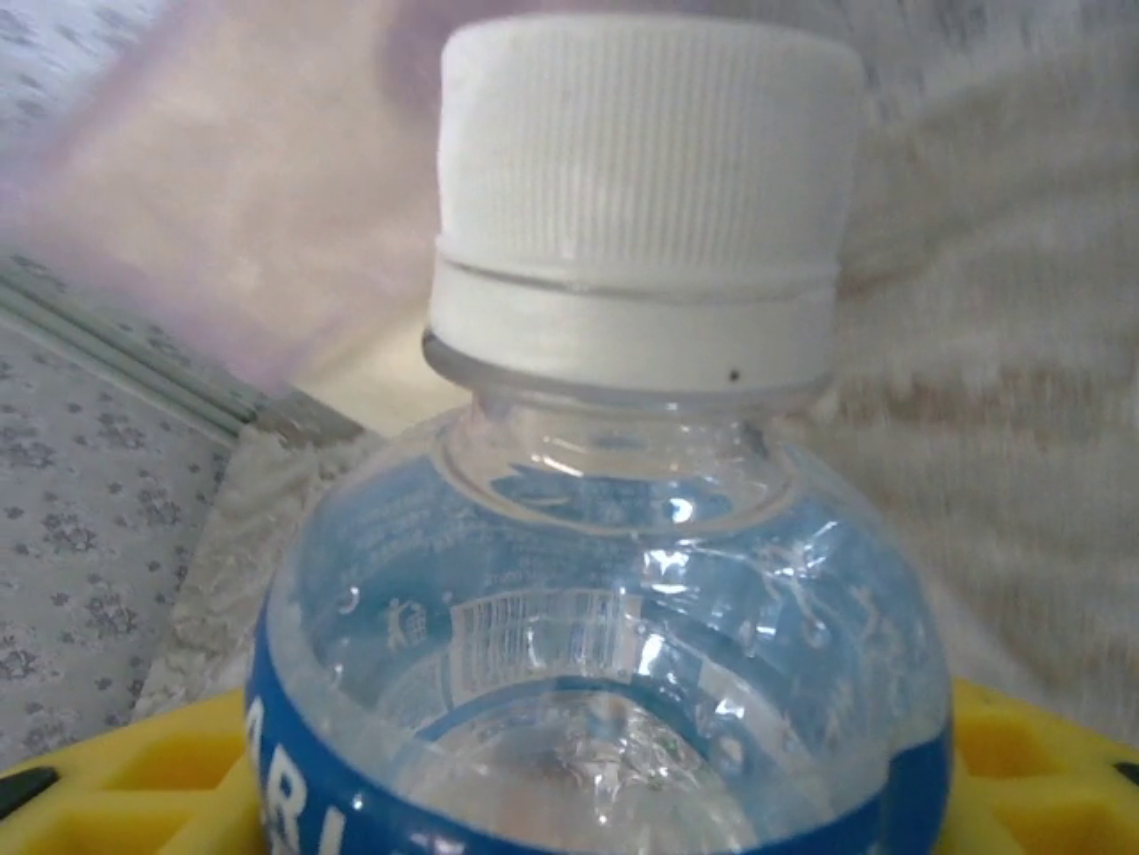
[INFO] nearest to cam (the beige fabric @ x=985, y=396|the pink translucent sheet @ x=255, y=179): the pink translucent sheet
